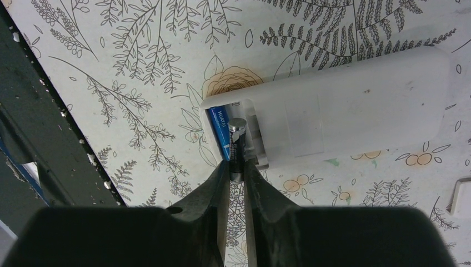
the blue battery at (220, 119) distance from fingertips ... 0.03 m
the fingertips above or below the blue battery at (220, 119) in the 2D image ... below
